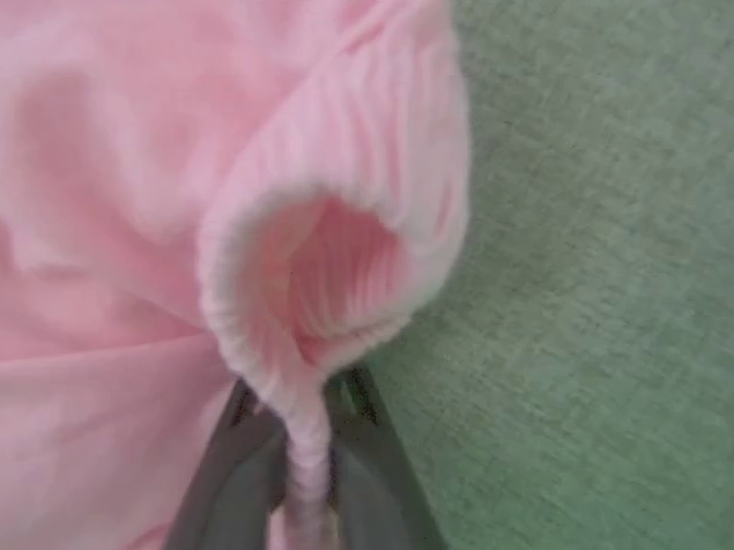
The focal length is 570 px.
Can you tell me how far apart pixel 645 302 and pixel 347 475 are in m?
0.054

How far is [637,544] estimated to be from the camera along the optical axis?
0.094 m

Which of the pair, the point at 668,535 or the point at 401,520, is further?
the point at 668,535

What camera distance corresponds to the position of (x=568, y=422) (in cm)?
9.4

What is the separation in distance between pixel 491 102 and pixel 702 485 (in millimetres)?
68

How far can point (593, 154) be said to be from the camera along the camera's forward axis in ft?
0.305

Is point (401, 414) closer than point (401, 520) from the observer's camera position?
No

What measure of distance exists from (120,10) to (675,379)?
0.113 metres

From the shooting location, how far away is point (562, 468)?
95mm

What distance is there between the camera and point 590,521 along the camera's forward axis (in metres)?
0.094

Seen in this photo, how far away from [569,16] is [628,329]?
50 mm

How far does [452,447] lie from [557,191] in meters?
0.045

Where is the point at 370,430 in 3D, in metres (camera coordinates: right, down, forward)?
(0.000, 0.021, 0.079)

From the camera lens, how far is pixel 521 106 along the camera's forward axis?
94mm

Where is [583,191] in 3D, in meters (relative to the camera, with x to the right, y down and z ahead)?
(0.034, -0.013, 0.093)

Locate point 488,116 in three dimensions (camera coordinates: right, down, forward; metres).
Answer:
(0.019, -0.026, 0.094)

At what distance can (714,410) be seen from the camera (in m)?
0.092

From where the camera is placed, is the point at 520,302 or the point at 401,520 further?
the point at 520,302

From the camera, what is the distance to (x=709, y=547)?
0.093 metres

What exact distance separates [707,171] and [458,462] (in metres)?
0.059

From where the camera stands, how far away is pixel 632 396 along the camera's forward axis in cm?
9.3
